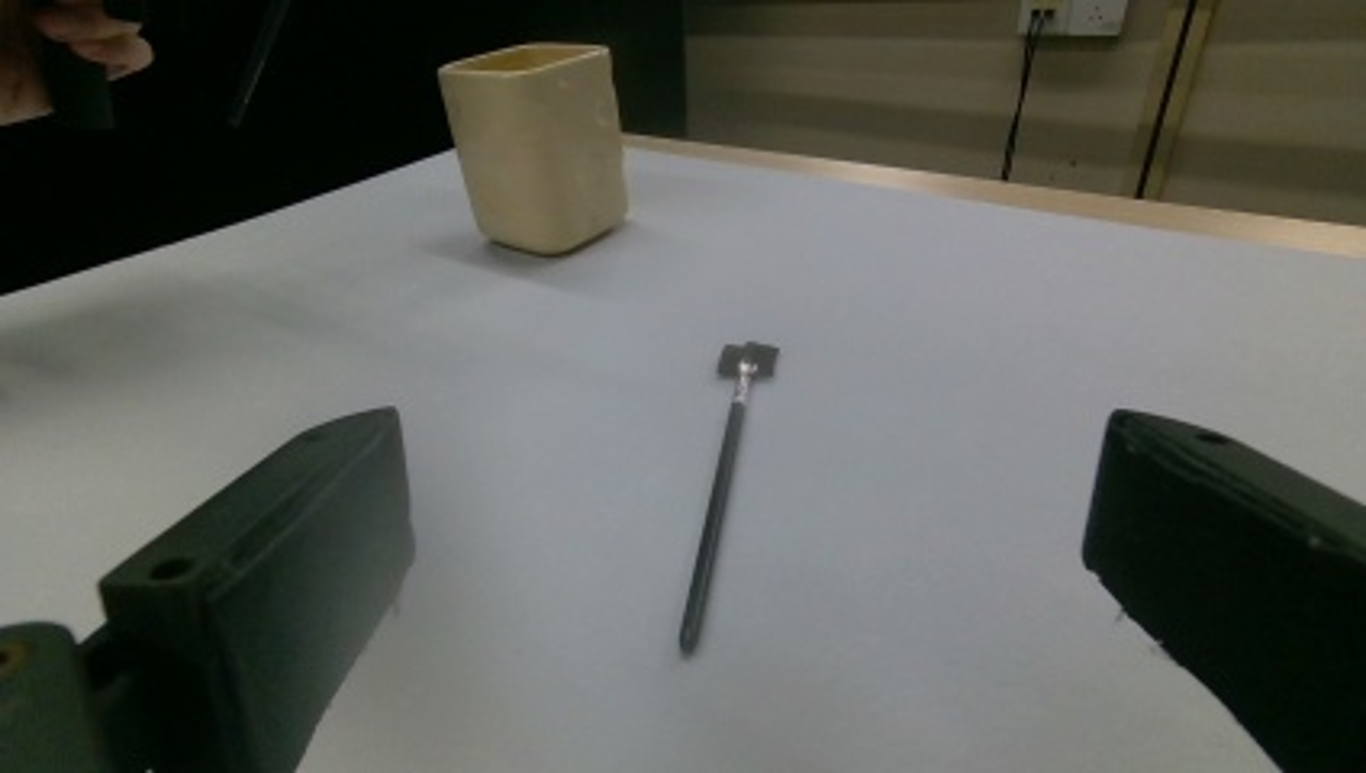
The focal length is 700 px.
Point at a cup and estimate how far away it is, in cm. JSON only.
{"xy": [529, 95], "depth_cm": 38.0}
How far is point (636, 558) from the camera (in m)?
0.229
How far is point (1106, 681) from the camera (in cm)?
17.8
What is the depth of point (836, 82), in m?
1.567
